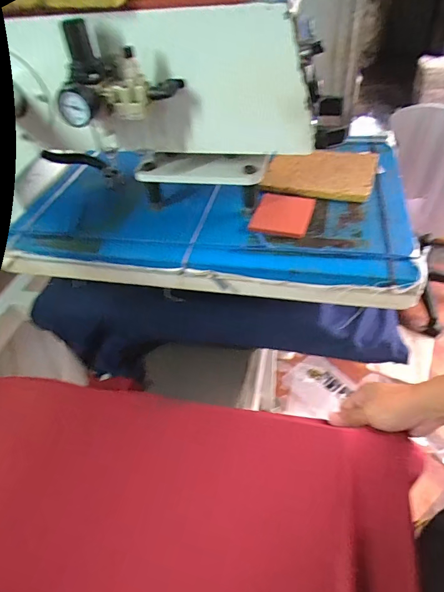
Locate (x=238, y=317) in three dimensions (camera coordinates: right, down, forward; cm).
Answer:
(2.6, 3.4, 58.6)

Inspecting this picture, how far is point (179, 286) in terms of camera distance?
0.529 metres

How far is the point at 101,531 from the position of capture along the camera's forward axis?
1.314 ft

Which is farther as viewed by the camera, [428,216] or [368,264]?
[428,216]

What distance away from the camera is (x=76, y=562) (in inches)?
14.99

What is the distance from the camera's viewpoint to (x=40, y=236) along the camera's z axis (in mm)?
571

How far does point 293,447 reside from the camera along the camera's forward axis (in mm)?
444

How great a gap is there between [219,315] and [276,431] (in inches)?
7.96

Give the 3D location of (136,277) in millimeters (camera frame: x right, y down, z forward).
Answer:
(-121, -26, 532)

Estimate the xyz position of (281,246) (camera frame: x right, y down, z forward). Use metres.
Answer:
(0.079, -0.065, 0.498)

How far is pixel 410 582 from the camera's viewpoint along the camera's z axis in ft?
1.234

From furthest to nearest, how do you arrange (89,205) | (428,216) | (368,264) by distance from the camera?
(428,216) > (89,205) > (368,264)

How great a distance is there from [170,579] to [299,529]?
143 millimetres

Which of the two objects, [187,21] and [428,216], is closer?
[187,21]

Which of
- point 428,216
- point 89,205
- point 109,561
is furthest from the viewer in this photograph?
point 428,216

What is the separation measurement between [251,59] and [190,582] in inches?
22.04

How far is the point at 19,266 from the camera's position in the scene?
1.888 ft

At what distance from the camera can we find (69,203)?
2.038 ft

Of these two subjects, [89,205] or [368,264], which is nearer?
[368,264]

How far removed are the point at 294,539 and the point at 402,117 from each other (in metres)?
1.151

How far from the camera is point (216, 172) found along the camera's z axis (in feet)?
1.710

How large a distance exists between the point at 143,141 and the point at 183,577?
1.673 feet

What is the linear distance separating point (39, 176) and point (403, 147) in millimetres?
1020
